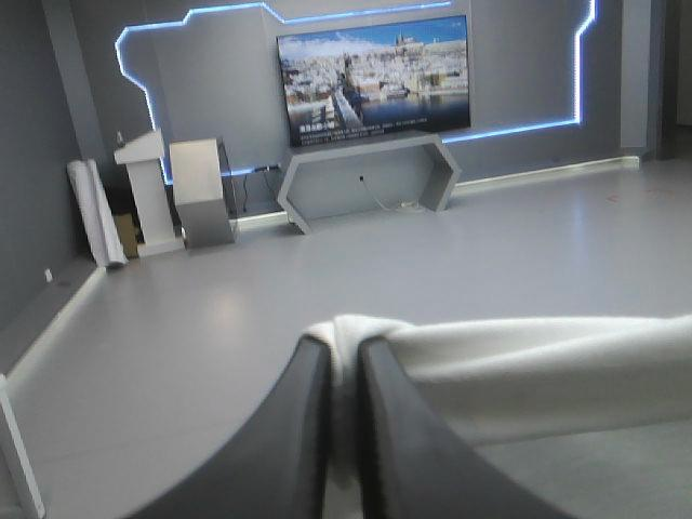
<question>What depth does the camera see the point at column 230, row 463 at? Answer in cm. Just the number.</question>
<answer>7.1</answer>
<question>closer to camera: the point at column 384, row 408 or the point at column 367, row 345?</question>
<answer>point at column 384, row 408</answer>
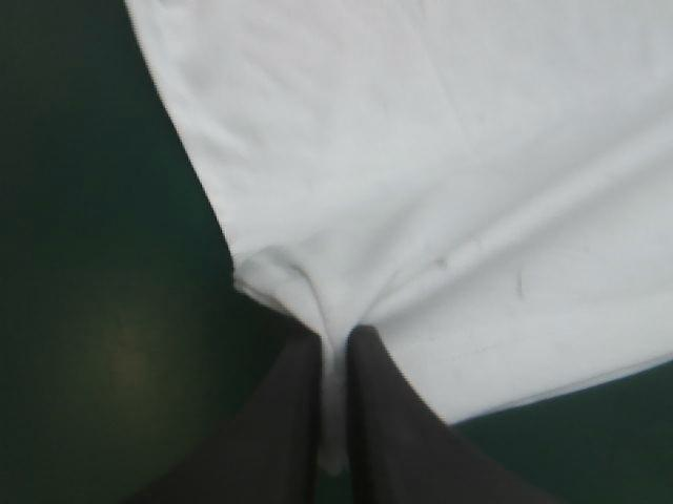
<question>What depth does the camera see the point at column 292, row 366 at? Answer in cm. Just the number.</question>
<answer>9.5</answer>
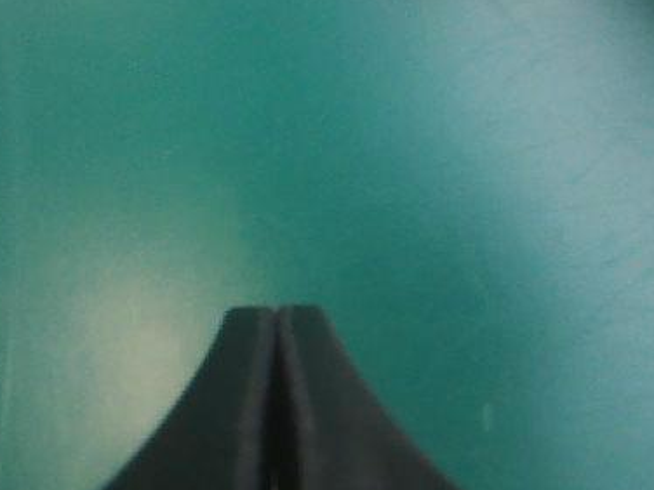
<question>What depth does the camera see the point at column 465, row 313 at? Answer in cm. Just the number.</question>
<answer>29.9</answer>
